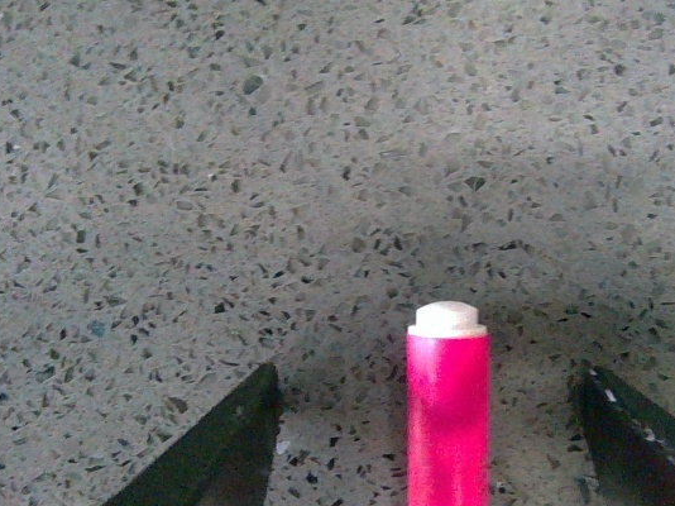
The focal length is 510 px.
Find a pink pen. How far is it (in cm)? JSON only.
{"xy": [446, 344], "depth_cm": 9.1}
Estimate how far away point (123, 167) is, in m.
0.110
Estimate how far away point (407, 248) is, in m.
0.105
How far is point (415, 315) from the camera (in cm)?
10.4
